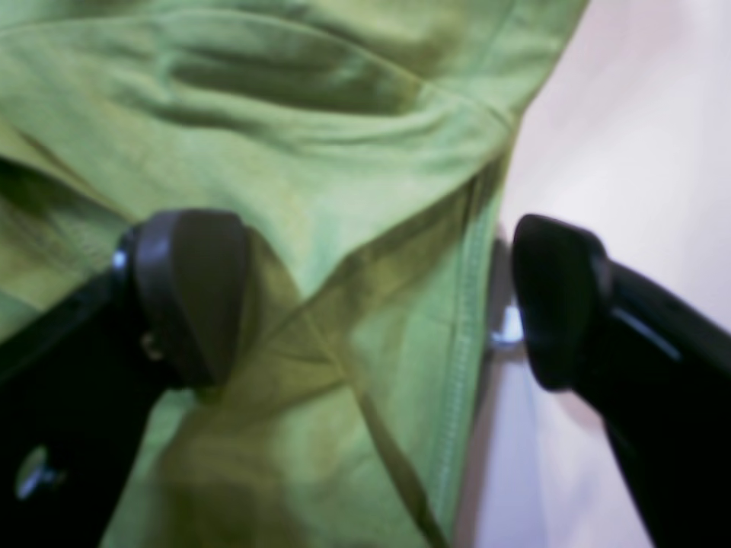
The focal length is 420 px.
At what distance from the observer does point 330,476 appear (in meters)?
0.092

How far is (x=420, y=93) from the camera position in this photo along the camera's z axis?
107 millimetres

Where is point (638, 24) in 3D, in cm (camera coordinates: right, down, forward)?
(7.9, -7.3, 11.8)

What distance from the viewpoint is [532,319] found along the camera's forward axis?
0.085 m

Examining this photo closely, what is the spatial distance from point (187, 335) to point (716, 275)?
0.135 m

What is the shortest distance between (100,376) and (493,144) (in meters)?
0.098

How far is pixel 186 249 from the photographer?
7.3cm

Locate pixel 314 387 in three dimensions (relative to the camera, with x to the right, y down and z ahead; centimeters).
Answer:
(-1.2, 2.6, 9.7)

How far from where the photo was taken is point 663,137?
0.116 meters

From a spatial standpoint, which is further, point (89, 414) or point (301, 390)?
point (301, 390)

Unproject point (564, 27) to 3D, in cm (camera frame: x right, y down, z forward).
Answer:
(5.7, -7.1, 11.8)

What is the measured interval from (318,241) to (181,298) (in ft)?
0.115

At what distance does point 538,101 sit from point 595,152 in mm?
22

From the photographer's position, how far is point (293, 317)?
0.096 metres

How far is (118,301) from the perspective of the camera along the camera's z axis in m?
0.071

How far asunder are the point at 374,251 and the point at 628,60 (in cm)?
9.5

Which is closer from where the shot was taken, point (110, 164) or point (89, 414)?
point (89, 414)

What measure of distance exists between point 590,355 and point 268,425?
6.8 centimetres

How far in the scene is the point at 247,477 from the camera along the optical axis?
9.1 cm

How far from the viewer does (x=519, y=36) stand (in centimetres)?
11.9

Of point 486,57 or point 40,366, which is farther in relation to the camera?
point 486,57
